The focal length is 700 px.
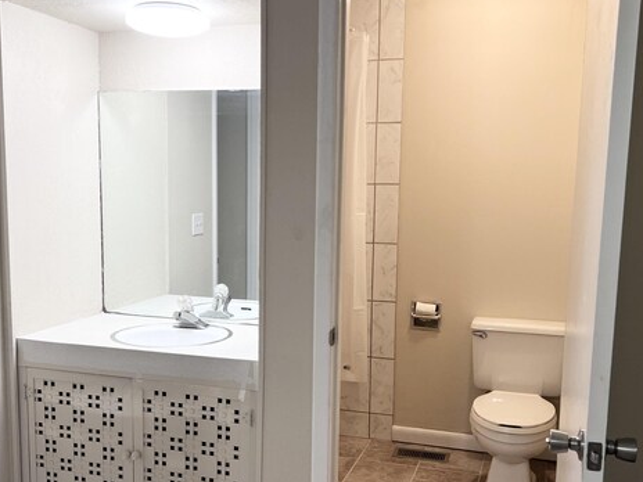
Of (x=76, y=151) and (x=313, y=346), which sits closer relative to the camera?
(x=313, y=346)

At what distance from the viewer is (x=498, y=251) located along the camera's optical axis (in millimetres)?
3355

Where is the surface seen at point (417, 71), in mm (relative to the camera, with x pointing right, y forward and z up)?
(467, 3429, 821)

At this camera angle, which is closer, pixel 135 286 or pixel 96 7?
pixel 96 7

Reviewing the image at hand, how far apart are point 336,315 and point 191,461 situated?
0.74 meters

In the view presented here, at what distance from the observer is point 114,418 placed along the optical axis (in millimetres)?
2425

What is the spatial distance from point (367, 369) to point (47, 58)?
2.08m

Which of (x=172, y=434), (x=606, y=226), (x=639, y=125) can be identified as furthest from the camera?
(x=172, y=434)

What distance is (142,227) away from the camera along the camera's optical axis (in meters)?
3.00

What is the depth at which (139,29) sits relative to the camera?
250 centimetres

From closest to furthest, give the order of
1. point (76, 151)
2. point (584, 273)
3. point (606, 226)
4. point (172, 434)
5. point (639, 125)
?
1. point (606, 226)
2. point (584, 273)
3. point (639, 125)
4. point (172, 434)
5. point (76, 151)

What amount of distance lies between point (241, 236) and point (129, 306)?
0.60 m

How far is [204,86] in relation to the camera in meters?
2.83

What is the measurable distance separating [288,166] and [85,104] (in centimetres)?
117

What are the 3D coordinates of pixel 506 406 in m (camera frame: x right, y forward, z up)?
(0.80, 3.00, -0.72)

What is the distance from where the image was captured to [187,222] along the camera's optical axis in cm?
298

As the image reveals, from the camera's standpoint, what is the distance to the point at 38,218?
103 inches

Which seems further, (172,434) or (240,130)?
(240,130)

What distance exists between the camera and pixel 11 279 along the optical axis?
2483 millimetres

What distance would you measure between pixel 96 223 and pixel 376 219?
137 cm

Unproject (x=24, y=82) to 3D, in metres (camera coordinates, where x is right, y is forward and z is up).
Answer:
(-1.07, 2.52, 0.57)

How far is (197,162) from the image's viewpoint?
2954mm

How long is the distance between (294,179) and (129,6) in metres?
0.92
